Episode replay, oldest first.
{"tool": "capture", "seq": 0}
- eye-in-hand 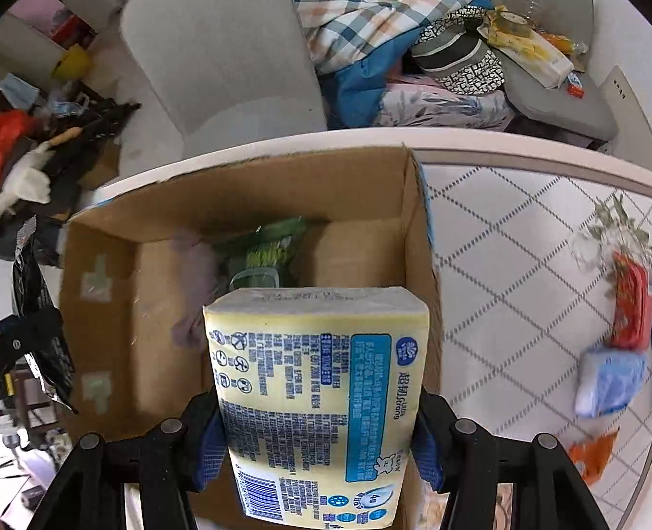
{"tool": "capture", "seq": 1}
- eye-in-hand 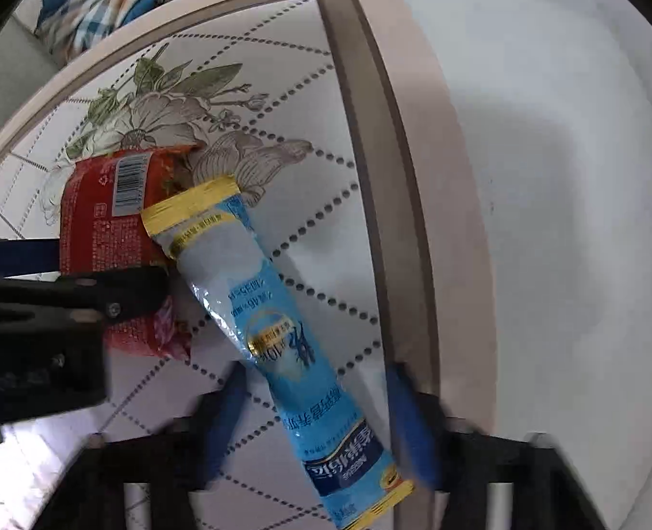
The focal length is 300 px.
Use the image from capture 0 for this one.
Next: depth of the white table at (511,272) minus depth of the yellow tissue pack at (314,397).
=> Roughly 16.1 centimeters.
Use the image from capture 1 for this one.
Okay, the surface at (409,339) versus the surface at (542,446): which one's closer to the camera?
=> The surface at (542,446).
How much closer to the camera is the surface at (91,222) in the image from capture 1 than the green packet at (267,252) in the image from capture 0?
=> 12.5 centimeters.
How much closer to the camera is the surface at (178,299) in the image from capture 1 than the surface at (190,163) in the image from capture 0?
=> 19.7 centimeters.
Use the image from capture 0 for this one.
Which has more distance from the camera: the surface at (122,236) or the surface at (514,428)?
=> The surface at (122,236).
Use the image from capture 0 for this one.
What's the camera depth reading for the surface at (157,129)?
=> Roughly 131.0 centimeters.
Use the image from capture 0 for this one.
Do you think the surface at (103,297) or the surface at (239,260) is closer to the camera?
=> The surface at (239,260).
